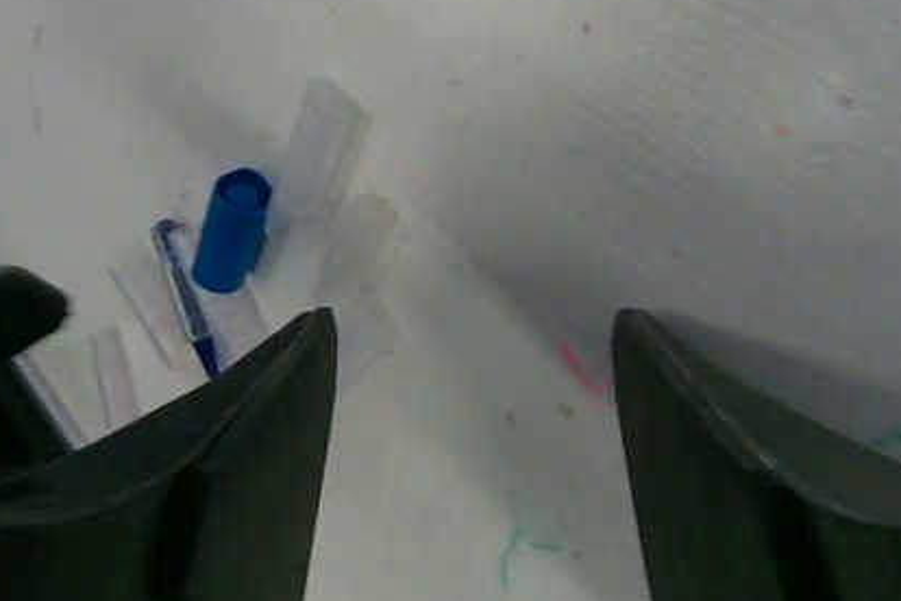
Operator: How wide is the blue cap at (233, 225) from the gripper's point of view, in millimetres? Just the number.
Robot: 16
Operator: The length of the blue cap at (233, 225) is what, in millimetres? Just the number.
Robot: 34
Operator: The blue cap at (233, 225) to the blue pen at (199, 349), how far, in millimetres? Just the number.
Robot: 61
Operator: distance from camera to the blue cap at (233, 225), in millimetres? Just the number.
Robot: 211
